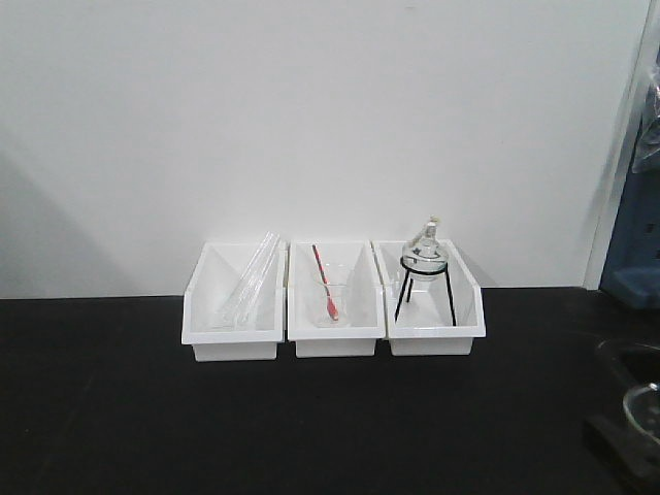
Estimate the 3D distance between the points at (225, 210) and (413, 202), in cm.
35.2
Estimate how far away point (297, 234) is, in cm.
97.6
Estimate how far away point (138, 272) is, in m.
0.994
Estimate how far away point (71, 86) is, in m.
0.843
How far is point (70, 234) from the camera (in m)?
0.954
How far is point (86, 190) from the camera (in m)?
0.925
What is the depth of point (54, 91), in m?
0.847
